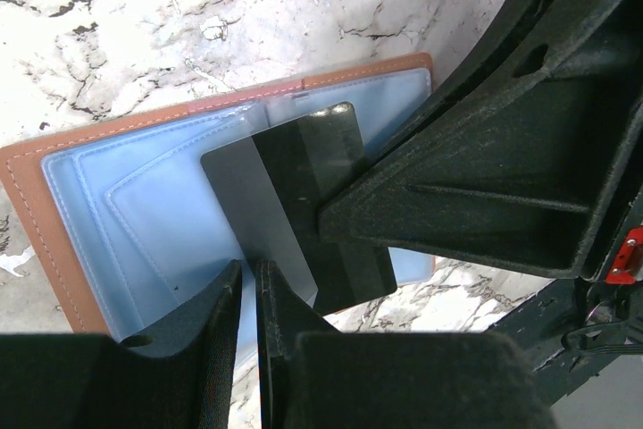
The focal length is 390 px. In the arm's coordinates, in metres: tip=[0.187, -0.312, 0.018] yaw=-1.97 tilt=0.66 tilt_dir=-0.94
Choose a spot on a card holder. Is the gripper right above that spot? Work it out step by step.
Card holder: at (109, 206)
Where the gripper would land: (242, 259)
Gap right in the image ~ -0.047 m
Gap up in the image ~ 0.029 m
Image right, in the arm's axes = (cos(yaw), sin(yaw)) = (cos(-1.97), sin(-1.97)) = (-0.389, -0.921)
Image up, in the arm's axes = (-sin(yaw), cos(yaw)) = (0.921, -0.389)
Move = gap right * image right + gap up * image up = -0.047 * (-0.389, -0.921) + 0.029 * (0.921, -0.389) = (0.045, 0.032) m
Goal = tip + move = (0.187, -0.312) + (0.045, 0.032) = (0.232, -0.280) m
Distance to move = sqrt(0.045**2 + 0.032**2) = 0.055 m
Lined up (within 0.02 m)? 0.055 >= 0.02, so no
